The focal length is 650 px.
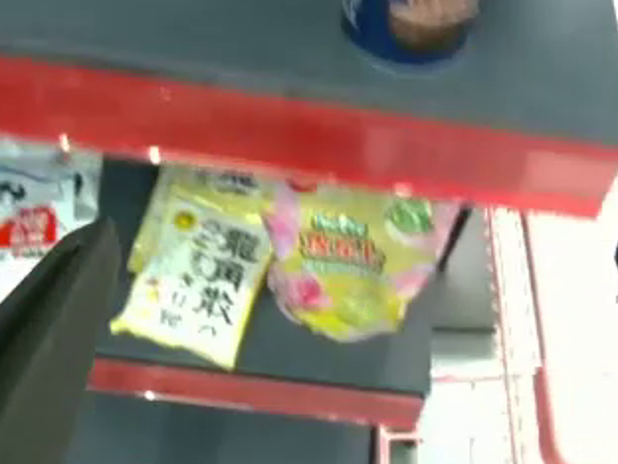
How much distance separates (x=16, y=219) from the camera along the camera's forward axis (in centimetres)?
67.7

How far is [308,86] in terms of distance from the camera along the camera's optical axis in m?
0.306

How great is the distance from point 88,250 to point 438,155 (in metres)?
0.230

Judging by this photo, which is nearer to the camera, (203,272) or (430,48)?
(430,48)

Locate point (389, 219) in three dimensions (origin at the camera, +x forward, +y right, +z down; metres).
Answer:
(0.562, 0.066, -0.011)

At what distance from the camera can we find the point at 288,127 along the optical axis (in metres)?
0.311

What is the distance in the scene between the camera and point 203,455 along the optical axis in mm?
982

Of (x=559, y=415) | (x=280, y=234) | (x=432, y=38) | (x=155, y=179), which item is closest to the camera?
(x=432, y=38)

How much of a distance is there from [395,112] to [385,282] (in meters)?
0.318

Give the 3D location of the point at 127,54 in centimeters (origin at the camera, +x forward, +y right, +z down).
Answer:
(30.9, -8.4, -8.1)

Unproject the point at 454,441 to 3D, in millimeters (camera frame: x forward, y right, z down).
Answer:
(1022, 224, 325)

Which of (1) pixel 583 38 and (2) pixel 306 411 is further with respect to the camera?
(2) pixel 306 411

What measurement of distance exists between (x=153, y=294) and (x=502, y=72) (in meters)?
0.449

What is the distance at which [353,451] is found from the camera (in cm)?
99.6

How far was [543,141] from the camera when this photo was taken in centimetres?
30.8

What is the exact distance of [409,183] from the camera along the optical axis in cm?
32.4

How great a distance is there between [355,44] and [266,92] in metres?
0.050

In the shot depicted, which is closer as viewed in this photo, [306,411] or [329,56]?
[329,56]

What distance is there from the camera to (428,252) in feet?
1.857

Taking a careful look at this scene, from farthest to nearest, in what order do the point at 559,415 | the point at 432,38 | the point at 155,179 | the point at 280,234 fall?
the point at 155,179
the point at 280,234
the point at 559,415
the point at 432,38

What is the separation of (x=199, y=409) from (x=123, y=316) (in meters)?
0.398

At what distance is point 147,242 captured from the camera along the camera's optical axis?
0.701m

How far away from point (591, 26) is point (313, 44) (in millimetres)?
143
